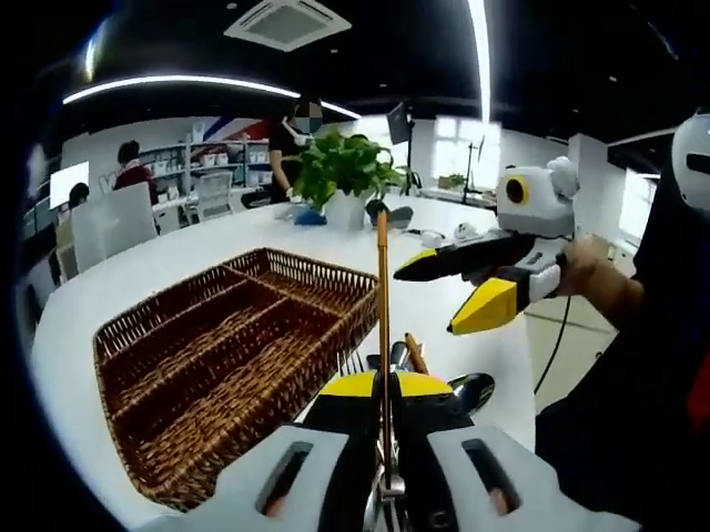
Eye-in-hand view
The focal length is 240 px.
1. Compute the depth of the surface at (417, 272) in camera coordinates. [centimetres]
22.5 centimetres.
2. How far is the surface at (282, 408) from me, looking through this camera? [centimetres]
15.0 centimetres.
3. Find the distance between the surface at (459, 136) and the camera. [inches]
162.7 inches.
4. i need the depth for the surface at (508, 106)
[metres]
3.002 metres.
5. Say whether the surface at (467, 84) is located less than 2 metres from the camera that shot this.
No.
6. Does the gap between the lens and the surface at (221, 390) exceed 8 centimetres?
Yes.
